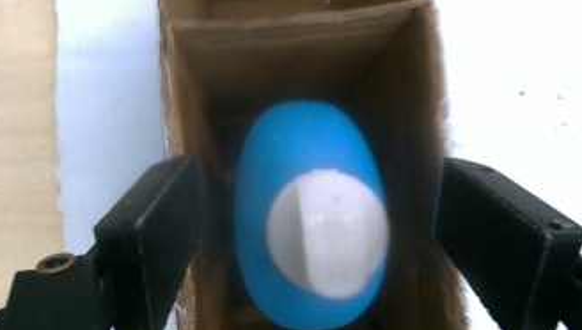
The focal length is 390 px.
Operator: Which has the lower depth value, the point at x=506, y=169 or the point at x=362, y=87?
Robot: The point at x=362, y=87
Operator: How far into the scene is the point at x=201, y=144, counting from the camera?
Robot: 17.9 cm
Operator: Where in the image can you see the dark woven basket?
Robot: Not in view
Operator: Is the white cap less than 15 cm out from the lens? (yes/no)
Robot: Yes
